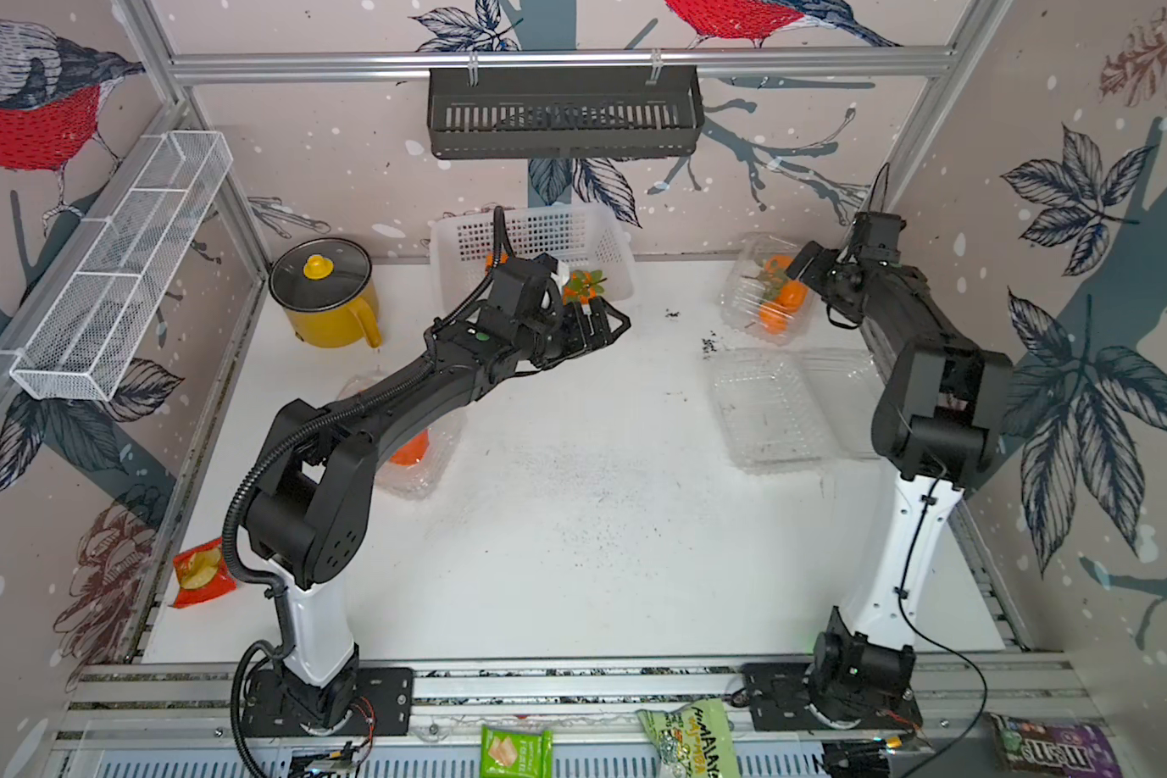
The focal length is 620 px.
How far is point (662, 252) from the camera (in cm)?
126.5
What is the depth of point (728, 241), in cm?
126.4
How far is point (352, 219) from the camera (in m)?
1.208
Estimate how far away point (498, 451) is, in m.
0.966
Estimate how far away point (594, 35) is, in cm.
94.8
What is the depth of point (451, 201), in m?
1.177
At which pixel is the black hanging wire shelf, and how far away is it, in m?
(474, 112), 0.953 m
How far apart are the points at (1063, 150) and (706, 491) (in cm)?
62.2
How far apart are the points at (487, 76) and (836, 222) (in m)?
0.753
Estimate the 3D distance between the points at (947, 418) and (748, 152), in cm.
63.6
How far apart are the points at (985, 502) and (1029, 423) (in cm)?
16.8
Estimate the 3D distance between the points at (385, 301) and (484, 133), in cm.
36.4
